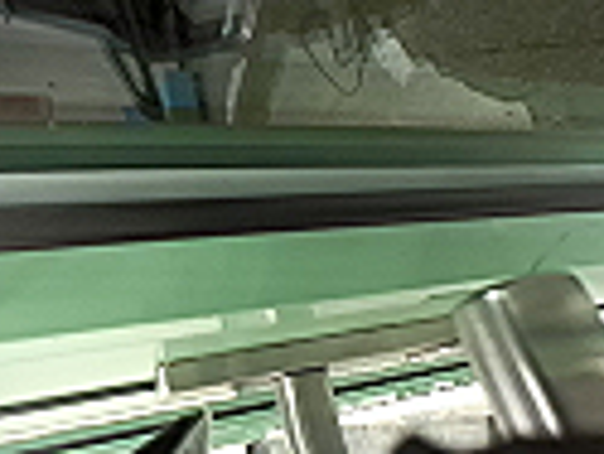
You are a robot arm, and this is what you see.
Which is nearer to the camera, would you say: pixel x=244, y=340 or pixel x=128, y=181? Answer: pixel x=128, y=181
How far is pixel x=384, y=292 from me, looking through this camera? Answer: 0.129m
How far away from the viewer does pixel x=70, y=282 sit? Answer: 0.112m
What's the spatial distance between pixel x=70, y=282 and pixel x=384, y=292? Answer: 0.086m
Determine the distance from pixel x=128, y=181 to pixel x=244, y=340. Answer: 0.075m
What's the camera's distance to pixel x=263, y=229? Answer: 0.125m
